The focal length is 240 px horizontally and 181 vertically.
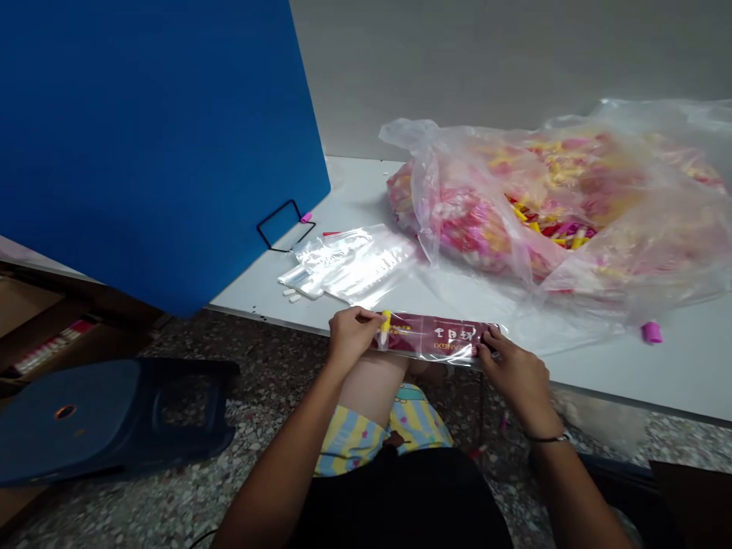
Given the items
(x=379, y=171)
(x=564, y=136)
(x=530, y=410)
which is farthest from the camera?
(x=379, y=171)

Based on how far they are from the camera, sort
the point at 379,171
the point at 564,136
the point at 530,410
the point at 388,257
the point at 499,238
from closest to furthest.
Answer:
the point at 530,410 → the point at 499,238 → the point at 388,257 → the point at 564,136 → the point at 379,171

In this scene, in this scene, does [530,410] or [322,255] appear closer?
[530,410]

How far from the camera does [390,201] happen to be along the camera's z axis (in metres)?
0.622

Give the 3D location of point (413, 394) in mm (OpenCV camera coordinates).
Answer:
(85, 284, 425)

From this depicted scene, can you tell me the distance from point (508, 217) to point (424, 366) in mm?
494

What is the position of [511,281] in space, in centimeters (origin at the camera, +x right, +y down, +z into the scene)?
(29.0, 1.9, 46.8)

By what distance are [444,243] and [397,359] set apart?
1.013ft

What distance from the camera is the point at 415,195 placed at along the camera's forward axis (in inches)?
18.94

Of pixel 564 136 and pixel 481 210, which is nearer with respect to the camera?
pixel 481 210

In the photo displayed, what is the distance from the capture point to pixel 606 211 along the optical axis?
1.463ft

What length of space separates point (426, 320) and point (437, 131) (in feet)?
1.680

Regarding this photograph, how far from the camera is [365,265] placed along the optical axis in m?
0.495

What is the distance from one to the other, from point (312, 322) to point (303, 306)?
0.144 ft

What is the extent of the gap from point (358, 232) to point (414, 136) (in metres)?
0.277

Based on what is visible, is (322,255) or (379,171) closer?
(322,255)

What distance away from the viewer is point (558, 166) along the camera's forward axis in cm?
53.6

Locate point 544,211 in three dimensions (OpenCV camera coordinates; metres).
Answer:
(0.379, -0.176, 0.496)

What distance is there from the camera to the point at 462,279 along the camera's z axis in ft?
1.554

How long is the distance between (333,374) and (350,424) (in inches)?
5.18

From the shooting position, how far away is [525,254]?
15.97 inches

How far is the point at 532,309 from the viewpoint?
408mm

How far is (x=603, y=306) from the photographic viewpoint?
0.377 metres
